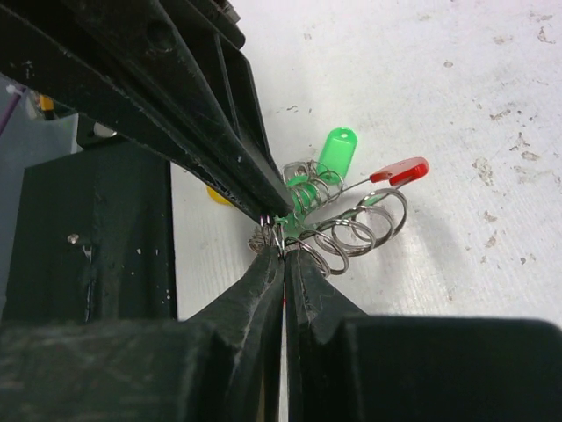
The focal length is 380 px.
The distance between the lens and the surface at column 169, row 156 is 13.8cm.
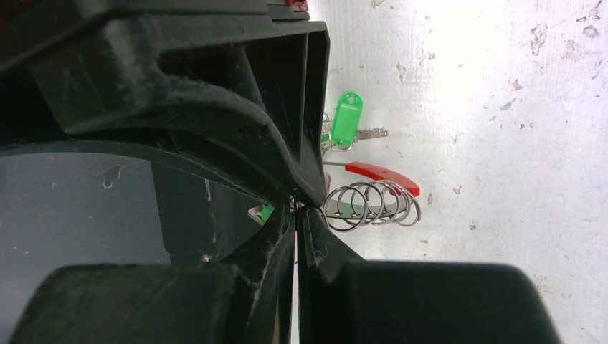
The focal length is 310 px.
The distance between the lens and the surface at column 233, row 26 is 6.4cm.
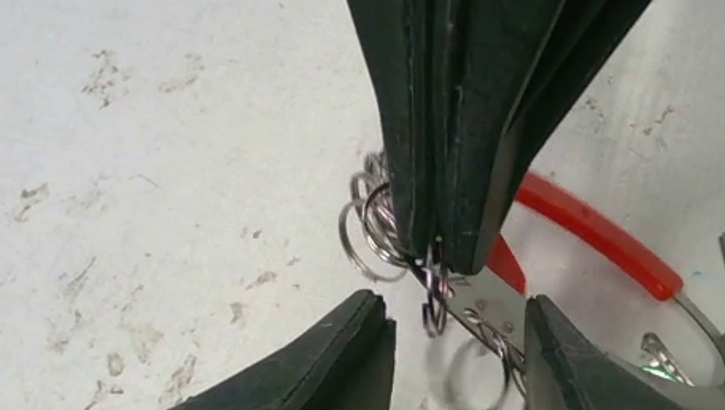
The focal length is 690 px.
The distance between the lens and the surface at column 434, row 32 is 11.5cm.
